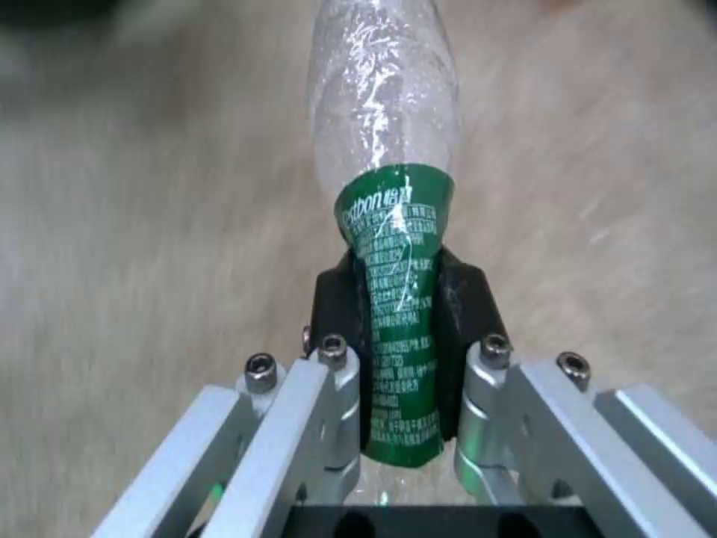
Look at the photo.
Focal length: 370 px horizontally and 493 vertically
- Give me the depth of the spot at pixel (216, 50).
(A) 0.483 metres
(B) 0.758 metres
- A
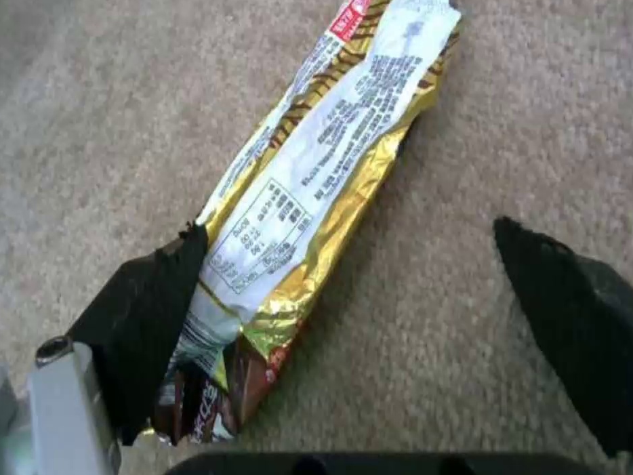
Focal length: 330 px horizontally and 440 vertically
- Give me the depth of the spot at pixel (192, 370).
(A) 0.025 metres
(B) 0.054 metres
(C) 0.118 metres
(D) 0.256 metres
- C
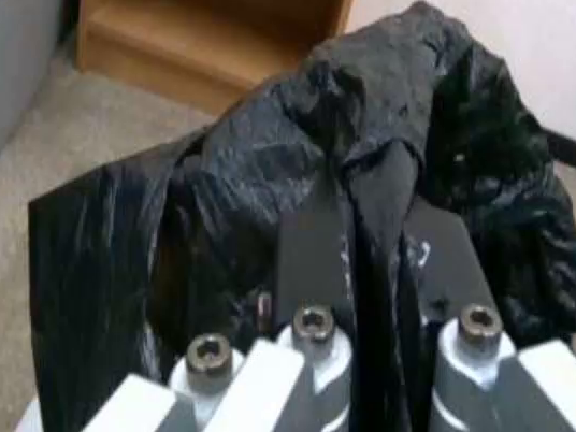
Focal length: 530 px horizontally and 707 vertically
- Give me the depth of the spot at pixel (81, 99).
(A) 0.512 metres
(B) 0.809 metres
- B
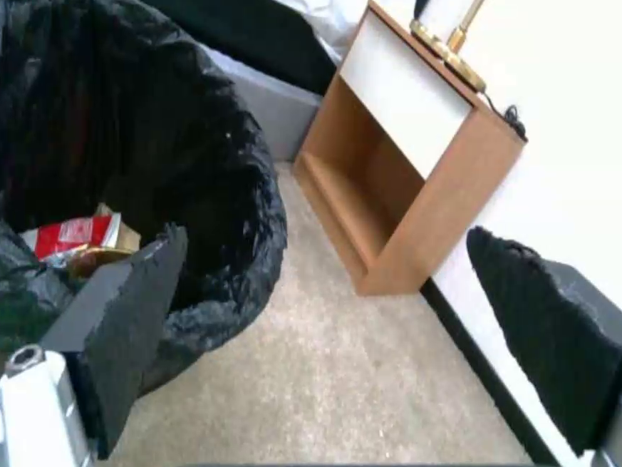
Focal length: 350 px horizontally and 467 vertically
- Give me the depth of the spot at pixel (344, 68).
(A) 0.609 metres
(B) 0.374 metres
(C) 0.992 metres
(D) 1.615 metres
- C
